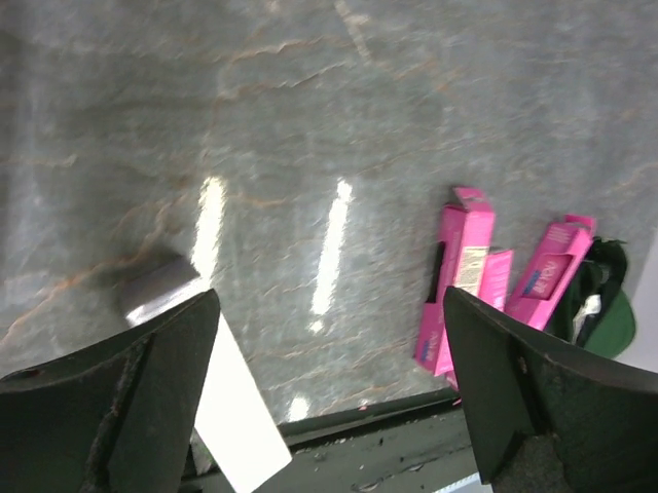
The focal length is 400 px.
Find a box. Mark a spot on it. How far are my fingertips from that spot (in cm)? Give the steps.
Where the fingertips would meet: at (330, 298), depth ≈ 14.9 cm
Box: at (560, 252), depth ≈ 46.6 cm
Forward = object depth - fingertip depth = 46.6 - 14.9 = 31.7 cm
Right of the fingertips ≈ 26.5 cm
Down from the fingertips ≈ -1.4 cm
Straight-line distance = sqrt(forward^2 + right^2 + down^2) = sqrt(31.7^2 + 26.5^2 + (-1.4)^2) = 41.3 cm
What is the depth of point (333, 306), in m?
0.329
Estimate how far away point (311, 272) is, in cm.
30.8
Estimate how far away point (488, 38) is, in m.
0.347
